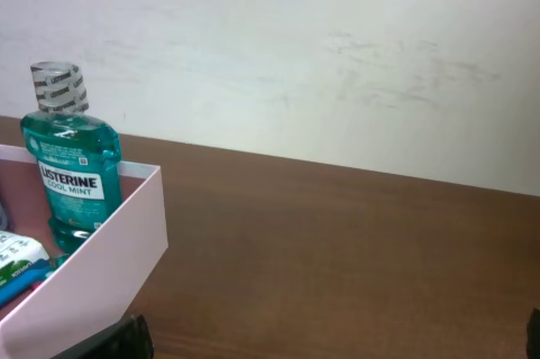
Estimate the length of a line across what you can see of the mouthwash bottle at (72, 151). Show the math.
Real size ≈ 6.4 cm
Opposite edges: (39, 162), (118, 138)
Size in pixels = √((118 - 39)² + (162 - 138)²) = 83 px
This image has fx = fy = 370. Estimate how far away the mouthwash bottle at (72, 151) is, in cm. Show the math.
Distance = focal length · real size / size in pixels = 370 · 6.4 / 83 = 28.5 cm
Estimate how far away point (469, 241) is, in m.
0.474
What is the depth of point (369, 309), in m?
0.342
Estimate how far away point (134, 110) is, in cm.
60.5
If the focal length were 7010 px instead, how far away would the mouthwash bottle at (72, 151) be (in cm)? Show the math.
Distance = focal length · real size / size in pixels = 7010 · 6.4 / 83 = 540.5 cm
